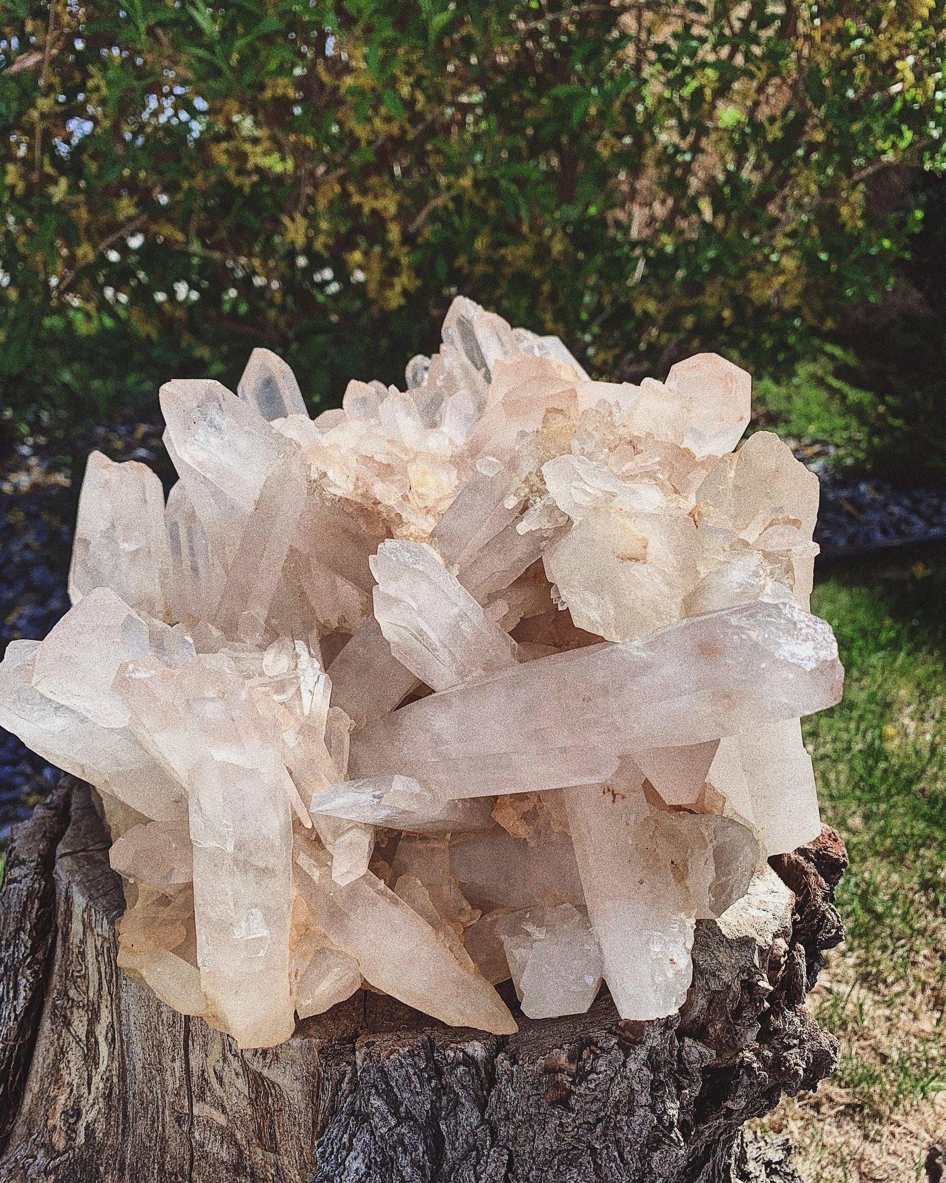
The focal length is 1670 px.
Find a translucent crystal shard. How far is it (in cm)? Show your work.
Position in the image: (609, 703)
Opposite edges: (354, 767), (836, 649)
Size in pixels = √((836 - 354)² + (767 - 649)²) = 496 px
Real size ≈ 17.0 cm
Depth = focal length × real size / size in pixels = 1670 × 17.0 / 496 = 57.2 cm
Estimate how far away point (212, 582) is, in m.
0.699
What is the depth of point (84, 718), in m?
0.610
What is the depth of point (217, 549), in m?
0.695
